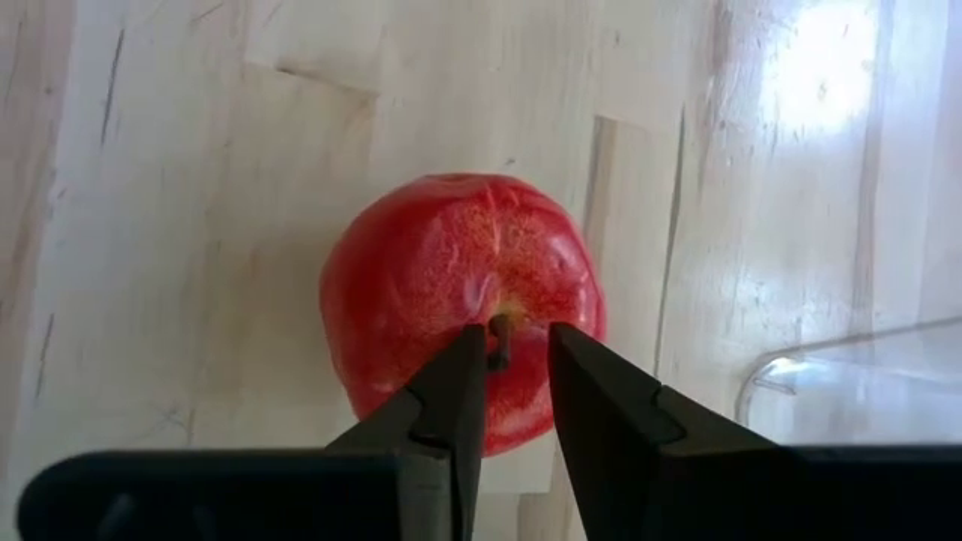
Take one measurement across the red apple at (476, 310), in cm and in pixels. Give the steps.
Real size ~ 6.6 cm
Edges: (334, 359), (592, 270)
Apparent size = sqrt((592 - 334)**2 + (359 - 270)**2) = 273 px
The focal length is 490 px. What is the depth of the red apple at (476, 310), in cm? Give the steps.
Distance = focal length * real size / apparent size = 490 * 6.6 / 273 = 11.8 cm
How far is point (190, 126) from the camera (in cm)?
15.4
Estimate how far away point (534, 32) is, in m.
0.192
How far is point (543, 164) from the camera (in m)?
0.195
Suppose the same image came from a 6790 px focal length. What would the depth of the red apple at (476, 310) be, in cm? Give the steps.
Distance = focal length * real size / apparent size = 6790 * 6.6 / 273 = 164.2 cm
